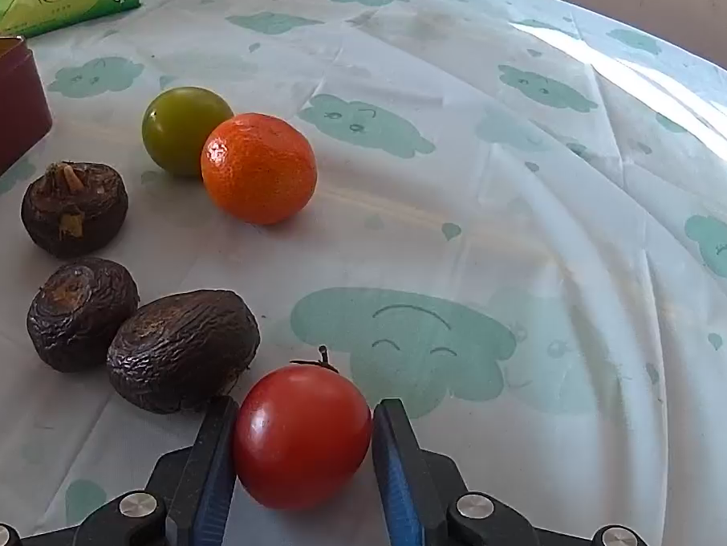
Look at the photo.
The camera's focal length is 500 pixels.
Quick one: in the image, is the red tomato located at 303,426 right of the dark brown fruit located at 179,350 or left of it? right
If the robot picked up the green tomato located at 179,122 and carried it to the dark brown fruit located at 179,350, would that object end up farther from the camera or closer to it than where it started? closer
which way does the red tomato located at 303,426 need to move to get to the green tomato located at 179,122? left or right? left
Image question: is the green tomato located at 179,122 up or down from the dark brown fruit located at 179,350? up
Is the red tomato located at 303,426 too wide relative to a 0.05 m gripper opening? nope
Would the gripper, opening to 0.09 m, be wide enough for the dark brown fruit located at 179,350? yep
